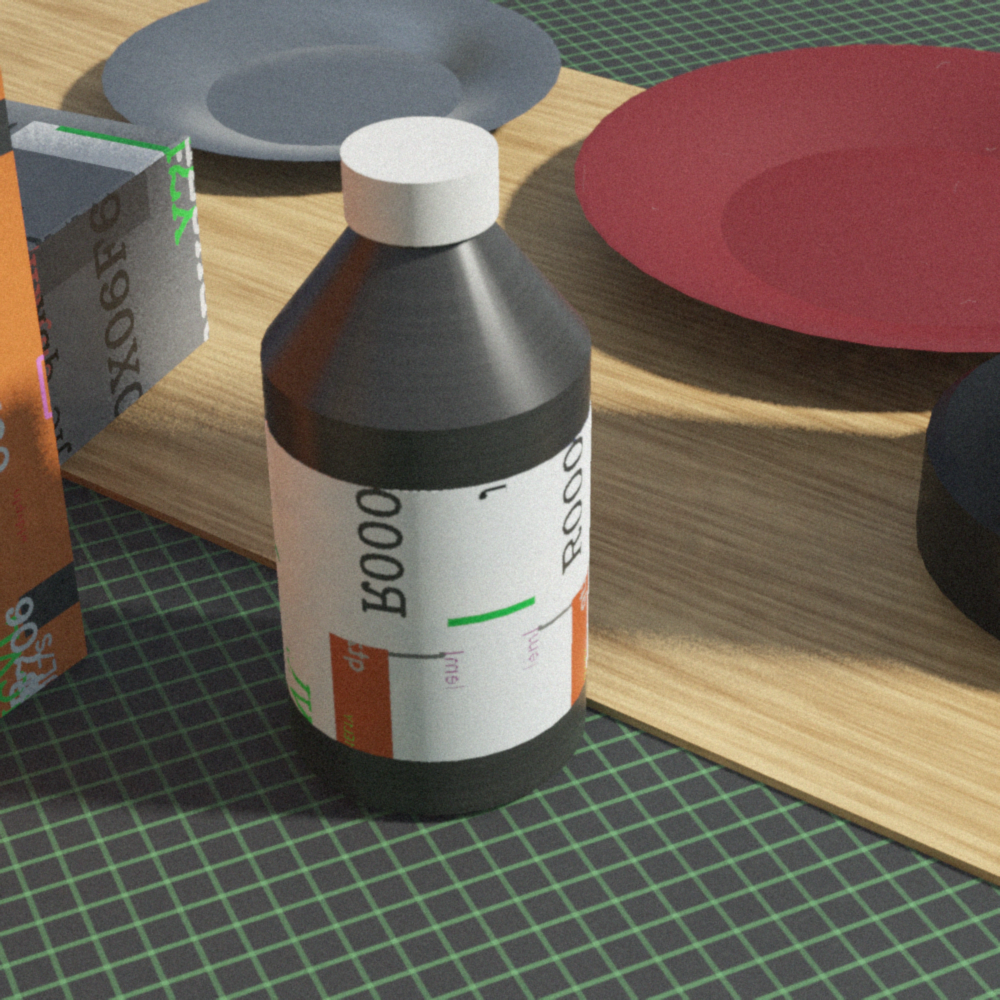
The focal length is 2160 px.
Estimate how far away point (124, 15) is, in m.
0.85
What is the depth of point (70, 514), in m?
0.56
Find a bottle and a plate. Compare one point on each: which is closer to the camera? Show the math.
Bottle: at (430, 487), depth ≈ 41.4 cm
Plate: at (326, 71), depth ≈ 78.9 cm
Comparison: 41.4 < 78.9
Answer: bottle
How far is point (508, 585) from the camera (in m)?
0.43
